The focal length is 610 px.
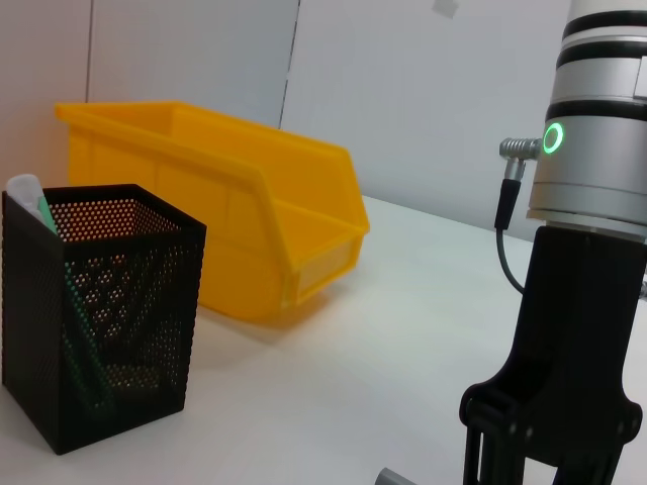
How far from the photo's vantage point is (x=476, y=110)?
826 mm

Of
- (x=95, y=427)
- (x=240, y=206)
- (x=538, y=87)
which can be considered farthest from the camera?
(x=538, y=87)

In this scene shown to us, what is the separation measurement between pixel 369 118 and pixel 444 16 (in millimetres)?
162

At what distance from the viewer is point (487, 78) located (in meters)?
0.811

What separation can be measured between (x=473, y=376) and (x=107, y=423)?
254mm

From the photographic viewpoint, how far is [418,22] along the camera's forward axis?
2.676 ft

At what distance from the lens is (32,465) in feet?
0.937

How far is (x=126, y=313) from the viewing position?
11.44 inches

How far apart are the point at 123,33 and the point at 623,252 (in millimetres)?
468

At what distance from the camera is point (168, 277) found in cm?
29.8

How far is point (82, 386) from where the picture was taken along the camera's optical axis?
289 mm

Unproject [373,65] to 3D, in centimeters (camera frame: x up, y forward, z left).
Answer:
(24.7, 84.7, -7.7)

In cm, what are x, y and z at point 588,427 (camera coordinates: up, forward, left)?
(-6.8, 23.0, -10.1)

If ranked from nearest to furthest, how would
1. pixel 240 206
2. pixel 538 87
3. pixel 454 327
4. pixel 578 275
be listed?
pixel 578 275
pixel 240 206
pixel 454 327
pixel 538 87

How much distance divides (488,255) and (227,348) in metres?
0.403

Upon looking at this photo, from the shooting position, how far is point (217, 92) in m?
0.721

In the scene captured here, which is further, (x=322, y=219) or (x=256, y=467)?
(x=322, y=219)

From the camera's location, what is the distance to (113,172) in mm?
456

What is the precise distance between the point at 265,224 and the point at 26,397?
0.561ft

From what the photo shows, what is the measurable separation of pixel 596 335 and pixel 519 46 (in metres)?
0.650

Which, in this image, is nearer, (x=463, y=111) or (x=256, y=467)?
(x=256, y=467)

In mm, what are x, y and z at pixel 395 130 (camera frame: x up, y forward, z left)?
(161, 863, -110)

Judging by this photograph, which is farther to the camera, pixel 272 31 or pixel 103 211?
pixel 272 31
